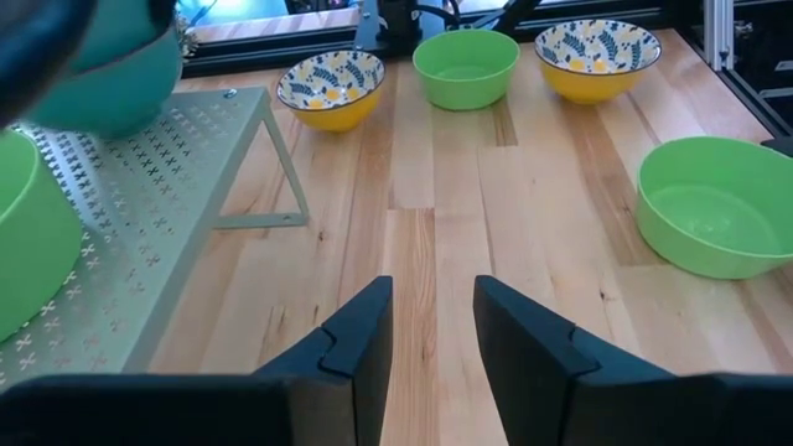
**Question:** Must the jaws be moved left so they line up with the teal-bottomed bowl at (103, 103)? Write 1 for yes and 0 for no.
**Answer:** 1

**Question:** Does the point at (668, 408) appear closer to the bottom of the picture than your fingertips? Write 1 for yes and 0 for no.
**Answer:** 1.

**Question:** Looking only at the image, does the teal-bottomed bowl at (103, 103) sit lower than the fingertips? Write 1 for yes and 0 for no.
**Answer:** 0.

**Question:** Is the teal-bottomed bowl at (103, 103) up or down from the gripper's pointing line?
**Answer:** Move the gripper up.

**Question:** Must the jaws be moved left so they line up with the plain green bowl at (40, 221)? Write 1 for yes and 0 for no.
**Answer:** 1

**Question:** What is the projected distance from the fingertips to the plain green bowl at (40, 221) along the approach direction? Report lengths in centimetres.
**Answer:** Close to 6 centimetres.

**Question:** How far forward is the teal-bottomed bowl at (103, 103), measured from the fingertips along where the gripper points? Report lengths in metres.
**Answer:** The teal-bottomed bowl at (103, 103): 0.13 metres.

